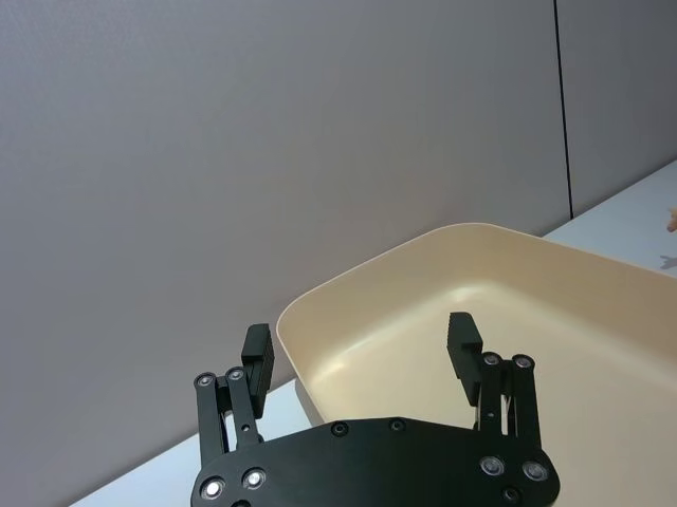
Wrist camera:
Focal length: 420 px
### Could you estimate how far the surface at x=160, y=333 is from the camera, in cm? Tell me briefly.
The camera sees the surface at x=160, y=333 at a depth of 35.7 cm.

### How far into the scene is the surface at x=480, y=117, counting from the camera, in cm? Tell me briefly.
From the lens, the surface at x=480, y=117 is about 44.8 cm away.

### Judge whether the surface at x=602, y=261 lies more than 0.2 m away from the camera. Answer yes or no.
Yes

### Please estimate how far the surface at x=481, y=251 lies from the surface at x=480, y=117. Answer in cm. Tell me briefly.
Measured point to point, the surface at x=481, y=251 and the surface at x=480, y=117 are 14.5 cm apart.

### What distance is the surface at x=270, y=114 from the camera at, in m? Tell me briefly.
The z-distance from the camera to the surface at x=270, y=114 is 0.348 m.

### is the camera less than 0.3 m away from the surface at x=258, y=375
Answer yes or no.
Yes

